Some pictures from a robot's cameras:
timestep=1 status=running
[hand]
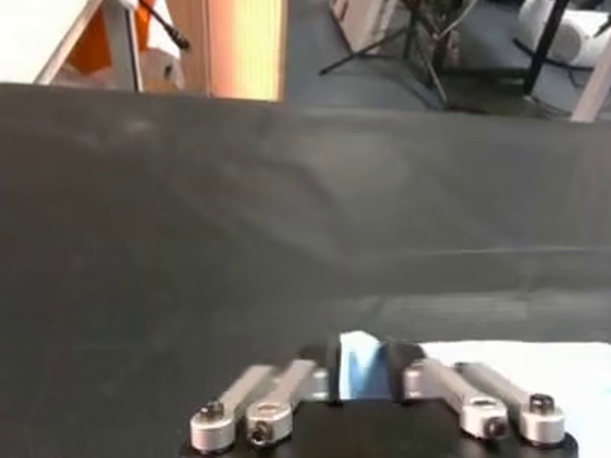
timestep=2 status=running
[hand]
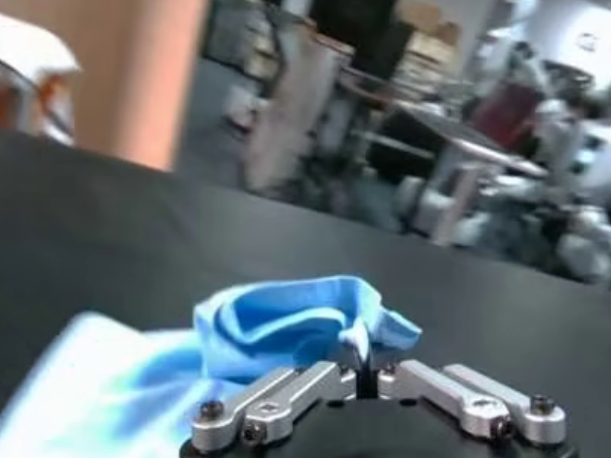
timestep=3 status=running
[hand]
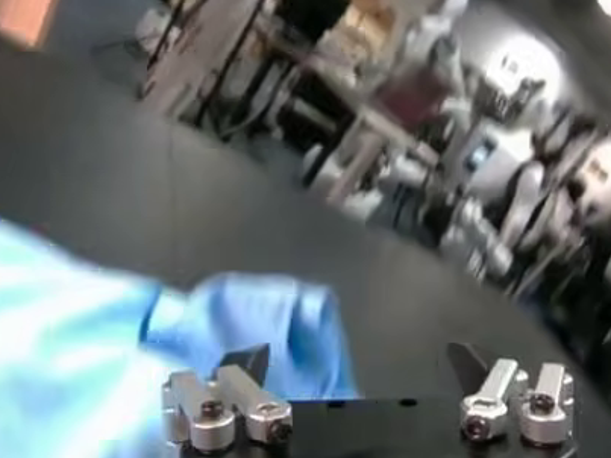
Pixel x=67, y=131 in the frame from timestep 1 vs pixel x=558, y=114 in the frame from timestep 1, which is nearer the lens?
Pixel x=67, y=131 in the frame from timestep 1.
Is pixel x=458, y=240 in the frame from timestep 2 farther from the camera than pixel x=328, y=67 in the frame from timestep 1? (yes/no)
Yes.
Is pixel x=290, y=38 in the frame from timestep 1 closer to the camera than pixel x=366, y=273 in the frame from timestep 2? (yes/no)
No.
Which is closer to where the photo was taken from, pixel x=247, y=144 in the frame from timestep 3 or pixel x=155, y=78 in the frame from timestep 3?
Pixel x=155, y=78 in the frame from timestep 3.
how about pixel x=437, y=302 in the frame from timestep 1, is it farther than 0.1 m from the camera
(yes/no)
Yes.
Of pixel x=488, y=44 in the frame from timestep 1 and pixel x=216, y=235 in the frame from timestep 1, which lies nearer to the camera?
Pixel x=216, y=235 in the frame from timestep 1.
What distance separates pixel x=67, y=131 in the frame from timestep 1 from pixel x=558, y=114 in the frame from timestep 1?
2.26 m.
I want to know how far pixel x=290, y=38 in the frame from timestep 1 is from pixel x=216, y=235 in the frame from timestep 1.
2.41 m.
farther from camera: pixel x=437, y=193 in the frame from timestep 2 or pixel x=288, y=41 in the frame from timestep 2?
Pixel x=288, y=41 in the frame from timestep 2.
